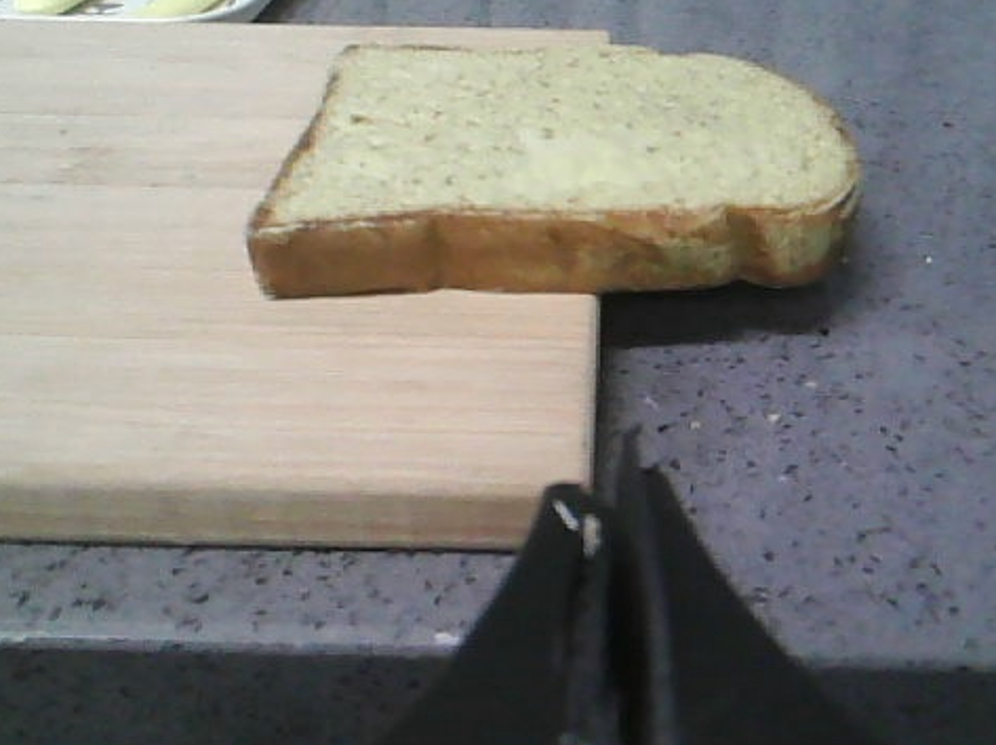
I'm trying to aim at the bread located at (565,163) — tell me the sideways and up/down shift.
0.010 metres to the left / 0.007 metres up

How far do the fingertips need to slide left or right to match up with the wooden cutting board located at (177,323)?
0.092 metres to the left

Give the along-axis distance from the fingertip plane to the wooden cutting board located at (177,323).
0.107 metres

What is the depth value of the bread located at (565,163)?
0.254 metres

